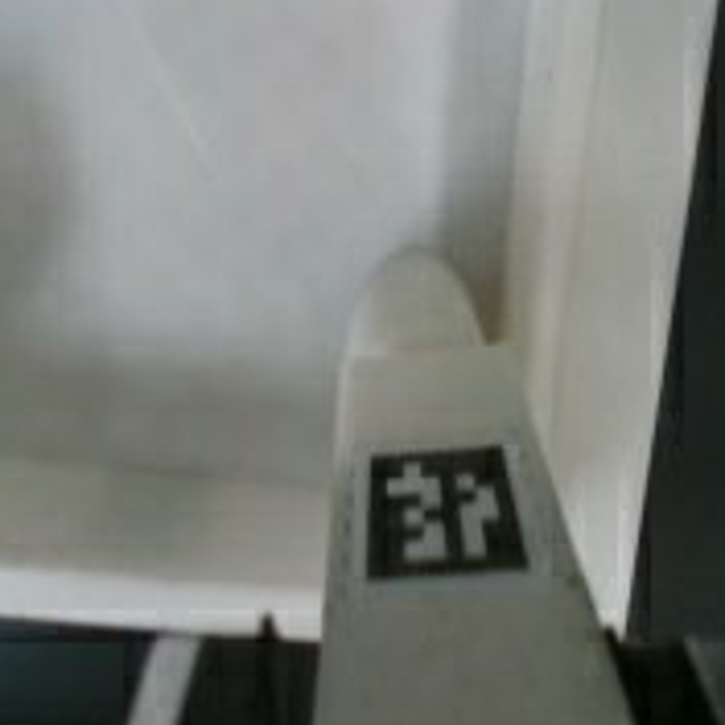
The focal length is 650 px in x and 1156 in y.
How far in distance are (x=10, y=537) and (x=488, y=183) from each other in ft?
0.359

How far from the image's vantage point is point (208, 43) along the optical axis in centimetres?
13.7

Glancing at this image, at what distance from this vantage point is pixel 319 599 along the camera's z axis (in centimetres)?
13.6

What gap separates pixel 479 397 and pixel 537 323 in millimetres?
24

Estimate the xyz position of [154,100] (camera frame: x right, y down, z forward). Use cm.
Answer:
(-4.4, -3.1, 13.9)

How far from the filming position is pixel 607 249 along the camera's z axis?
121mm

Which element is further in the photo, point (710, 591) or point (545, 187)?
point (710, 591)

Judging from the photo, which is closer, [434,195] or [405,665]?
[405,665]

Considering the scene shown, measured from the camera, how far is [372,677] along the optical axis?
0.209ft

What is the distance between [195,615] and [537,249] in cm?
8.0

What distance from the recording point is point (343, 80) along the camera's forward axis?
0.139m

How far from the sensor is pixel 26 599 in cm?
13.4

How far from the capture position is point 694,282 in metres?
0.153

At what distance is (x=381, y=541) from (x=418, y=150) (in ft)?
0.253

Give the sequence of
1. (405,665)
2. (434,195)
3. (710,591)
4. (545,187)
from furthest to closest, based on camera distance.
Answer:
(710,591) > (434,195) > (545,187) > (405,665)

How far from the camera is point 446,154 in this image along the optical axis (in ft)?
0.467

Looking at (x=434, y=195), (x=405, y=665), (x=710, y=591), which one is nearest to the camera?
(x=405, y=665)

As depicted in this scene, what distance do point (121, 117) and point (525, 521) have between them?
10.2 centimetres

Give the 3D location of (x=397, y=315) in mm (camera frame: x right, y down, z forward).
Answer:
(7, -5, 130)

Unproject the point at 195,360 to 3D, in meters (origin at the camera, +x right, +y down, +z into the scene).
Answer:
(-0.038, 0.000, 0.151)

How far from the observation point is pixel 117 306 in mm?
148

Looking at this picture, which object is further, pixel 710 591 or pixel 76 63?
pixel 710 591
